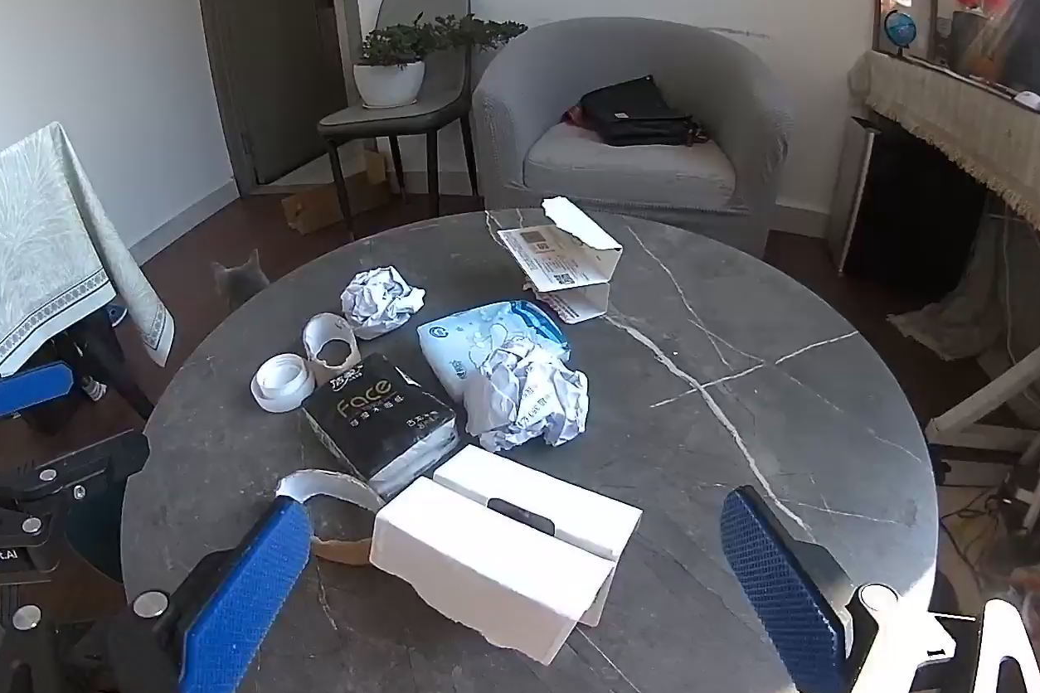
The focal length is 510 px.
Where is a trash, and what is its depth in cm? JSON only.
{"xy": [379, 302], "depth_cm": 30.6}
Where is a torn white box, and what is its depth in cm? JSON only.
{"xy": [522, 586], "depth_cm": 13.9}
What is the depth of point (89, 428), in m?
0.973
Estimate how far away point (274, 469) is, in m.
0.242
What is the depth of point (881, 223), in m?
1.191
